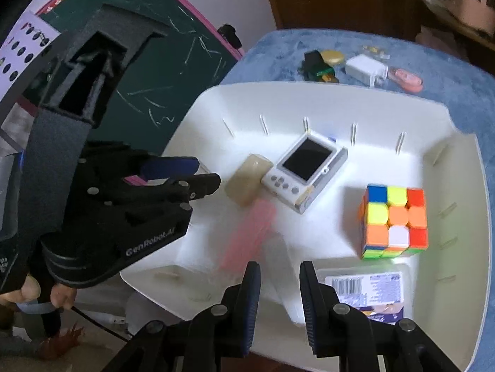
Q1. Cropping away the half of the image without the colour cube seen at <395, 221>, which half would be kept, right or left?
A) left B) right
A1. B

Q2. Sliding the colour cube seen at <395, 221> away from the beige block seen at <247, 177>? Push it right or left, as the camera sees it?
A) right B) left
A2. A

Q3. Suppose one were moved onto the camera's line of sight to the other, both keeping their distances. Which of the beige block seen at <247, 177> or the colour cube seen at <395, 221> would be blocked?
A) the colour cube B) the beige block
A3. B

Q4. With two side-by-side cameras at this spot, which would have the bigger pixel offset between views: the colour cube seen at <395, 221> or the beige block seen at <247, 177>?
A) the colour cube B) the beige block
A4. A

